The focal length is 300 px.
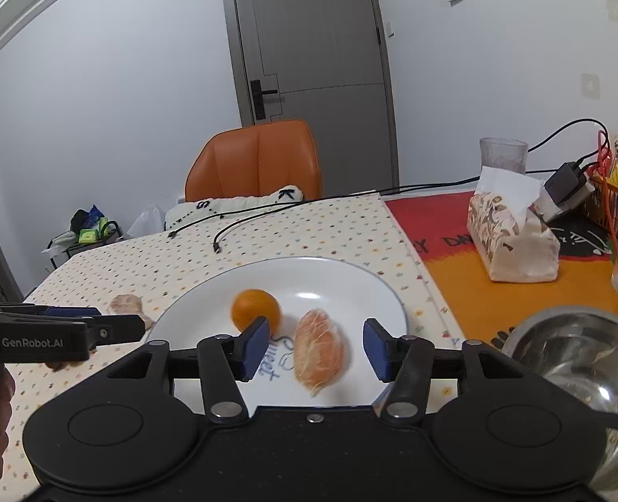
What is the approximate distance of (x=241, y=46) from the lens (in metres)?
1.366

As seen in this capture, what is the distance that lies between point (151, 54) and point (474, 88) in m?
1.706

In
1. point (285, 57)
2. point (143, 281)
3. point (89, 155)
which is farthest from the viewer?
point (89, 155)

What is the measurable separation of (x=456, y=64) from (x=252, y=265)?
104.8 centimetres

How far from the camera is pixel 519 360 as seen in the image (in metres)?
0.144

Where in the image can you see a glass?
(503, 155)

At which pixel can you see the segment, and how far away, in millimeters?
(319,346), 208 millimeters

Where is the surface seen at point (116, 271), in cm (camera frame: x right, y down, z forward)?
(-33.2, 3.6, 43.7)

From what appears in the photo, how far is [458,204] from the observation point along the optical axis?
47.1cm

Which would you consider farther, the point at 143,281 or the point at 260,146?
the point at 260,146

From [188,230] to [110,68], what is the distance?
5.491 ft

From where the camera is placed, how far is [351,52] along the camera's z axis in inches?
56.26

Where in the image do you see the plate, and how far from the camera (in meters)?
[347, 280], 0.265 meters

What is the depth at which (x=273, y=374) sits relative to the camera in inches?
8.42

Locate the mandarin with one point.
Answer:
(255, 310)

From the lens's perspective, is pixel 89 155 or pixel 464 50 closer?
pixel 464 50

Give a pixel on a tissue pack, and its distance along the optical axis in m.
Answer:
(511, 236), 0.249 m

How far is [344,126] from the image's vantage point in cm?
163.0

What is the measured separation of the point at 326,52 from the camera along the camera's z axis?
1423 mm

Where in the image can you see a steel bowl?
(572, 348)

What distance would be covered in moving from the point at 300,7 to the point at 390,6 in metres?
0.504

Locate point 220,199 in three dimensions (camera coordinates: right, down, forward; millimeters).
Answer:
(-269, -155, 873)

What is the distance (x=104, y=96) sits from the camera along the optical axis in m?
1.378
